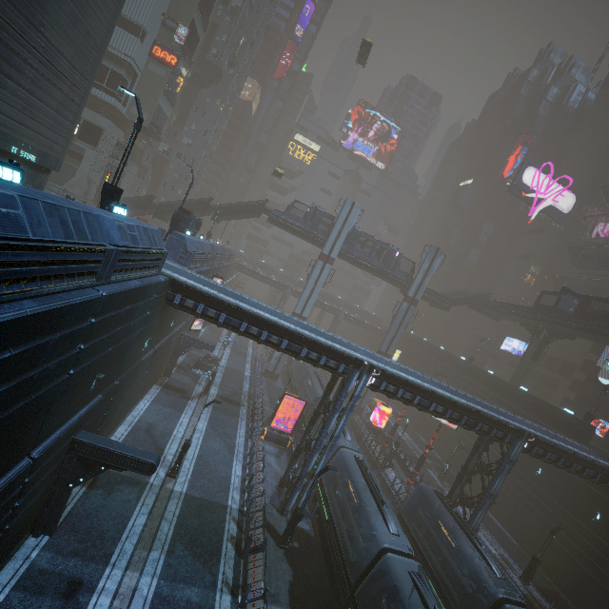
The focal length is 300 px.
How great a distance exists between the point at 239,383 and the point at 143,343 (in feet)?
67.9

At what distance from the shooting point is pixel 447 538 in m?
19.2

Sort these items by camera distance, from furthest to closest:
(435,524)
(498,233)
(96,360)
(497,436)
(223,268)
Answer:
(498,233) → (223,268) → (497,436) → (435,524) → (96,360)

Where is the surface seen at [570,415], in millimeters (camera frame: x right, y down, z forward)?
(28332, 11809, 32438)

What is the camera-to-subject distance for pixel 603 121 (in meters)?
61.1

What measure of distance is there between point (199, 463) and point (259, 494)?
15.7ft

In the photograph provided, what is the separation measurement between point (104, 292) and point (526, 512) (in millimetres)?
42558

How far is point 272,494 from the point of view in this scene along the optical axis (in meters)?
22.0

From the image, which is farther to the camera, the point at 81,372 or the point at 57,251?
the point at 81,372

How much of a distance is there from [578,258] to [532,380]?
929 inches

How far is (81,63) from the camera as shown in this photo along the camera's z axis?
19.2 metres

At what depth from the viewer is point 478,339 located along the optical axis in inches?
2660

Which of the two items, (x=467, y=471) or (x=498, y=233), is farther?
(x=498, y=233)

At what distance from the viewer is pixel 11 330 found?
6.20m

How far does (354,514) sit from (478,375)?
34758mm

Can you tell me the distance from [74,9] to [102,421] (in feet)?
75.6

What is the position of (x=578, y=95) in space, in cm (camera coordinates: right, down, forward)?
(6508, -4969, 7244)

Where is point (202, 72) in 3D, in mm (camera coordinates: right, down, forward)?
(-18844, -42684, 56094)

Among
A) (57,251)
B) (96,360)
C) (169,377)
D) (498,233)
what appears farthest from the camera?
(498,233)

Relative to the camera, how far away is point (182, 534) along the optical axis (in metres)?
16.2

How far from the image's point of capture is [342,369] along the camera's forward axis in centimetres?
1930

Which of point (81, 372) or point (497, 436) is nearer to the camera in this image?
point (81, 372)

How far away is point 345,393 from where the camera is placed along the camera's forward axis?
19.6m
